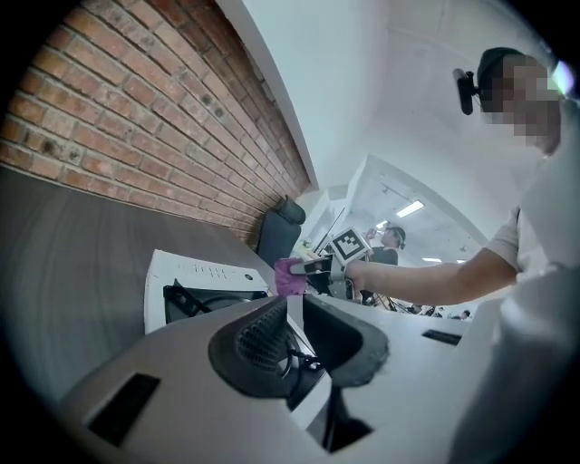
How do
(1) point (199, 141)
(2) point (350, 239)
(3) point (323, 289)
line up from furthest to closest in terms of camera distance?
(1) point (199, 141), (3) point (323, 289), (2) point (350, 239)

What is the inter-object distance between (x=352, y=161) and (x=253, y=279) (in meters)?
1.495

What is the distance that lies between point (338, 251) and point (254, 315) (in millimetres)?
241

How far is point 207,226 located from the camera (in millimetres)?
629

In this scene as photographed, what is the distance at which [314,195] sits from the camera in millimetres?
1361

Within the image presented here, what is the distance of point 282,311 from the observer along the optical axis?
0.098 m

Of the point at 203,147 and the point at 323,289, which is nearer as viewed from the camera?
the point at 323,289

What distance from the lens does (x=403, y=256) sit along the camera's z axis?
4.233 metres

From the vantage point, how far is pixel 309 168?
3.325 ft

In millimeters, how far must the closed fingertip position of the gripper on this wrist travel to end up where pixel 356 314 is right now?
51

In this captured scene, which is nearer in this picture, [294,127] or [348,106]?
[294,127]

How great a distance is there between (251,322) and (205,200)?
2.190 ft

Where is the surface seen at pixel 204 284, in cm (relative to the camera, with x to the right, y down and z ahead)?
(-15.3, 9.7, 20.7)

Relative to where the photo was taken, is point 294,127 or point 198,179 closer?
point 198,179

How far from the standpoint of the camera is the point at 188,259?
0.754 ft

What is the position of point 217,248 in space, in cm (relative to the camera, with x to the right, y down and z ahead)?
(-29.6, 8.0, 50.9)

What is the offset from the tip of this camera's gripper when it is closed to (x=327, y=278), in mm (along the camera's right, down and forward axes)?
(76, 64, 197)

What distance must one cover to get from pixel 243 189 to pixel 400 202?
4012mm

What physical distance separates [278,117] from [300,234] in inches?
42.69

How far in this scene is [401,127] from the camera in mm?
1217

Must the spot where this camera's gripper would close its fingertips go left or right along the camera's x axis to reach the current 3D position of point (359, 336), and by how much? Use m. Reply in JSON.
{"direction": "right", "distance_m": 0.025}

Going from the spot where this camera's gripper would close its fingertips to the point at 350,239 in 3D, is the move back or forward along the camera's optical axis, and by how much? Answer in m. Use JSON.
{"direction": "forward", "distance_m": 0.172}

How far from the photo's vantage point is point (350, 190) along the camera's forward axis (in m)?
1.534

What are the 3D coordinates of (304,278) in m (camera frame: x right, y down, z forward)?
(0.033, 0.124, 0.327)

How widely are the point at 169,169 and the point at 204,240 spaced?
29.8cm

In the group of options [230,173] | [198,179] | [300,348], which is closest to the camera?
[300,348]

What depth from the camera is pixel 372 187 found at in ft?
11.109
